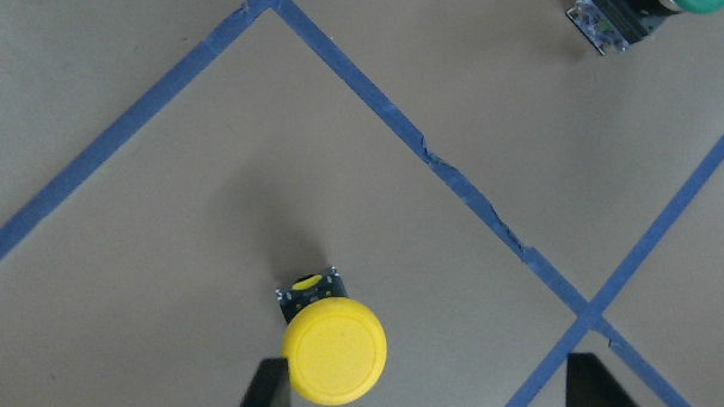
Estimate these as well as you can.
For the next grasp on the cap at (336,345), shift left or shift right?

Left.

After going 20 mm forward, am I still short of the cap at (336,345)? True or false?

True.

